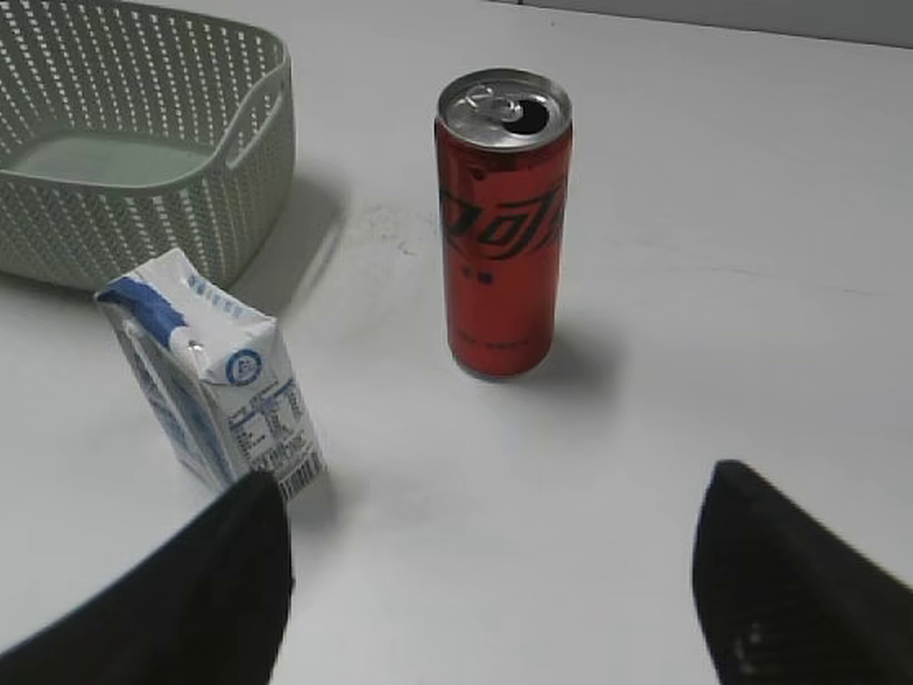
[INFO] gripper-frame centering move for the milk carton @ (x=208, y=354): left 0.10 m and down 0.04 m
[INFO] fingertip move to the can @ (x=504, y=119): right 0.01 m, up 0.03 m and forward 0.23 m
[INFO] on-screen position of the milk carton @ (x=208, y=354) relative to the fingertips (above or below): above
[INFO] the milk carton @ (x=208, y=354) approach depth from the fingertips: 0.16 m
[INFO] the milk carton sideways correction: left 0.10 m
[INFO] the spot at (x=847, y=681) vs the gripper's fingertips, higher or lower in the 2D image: lower
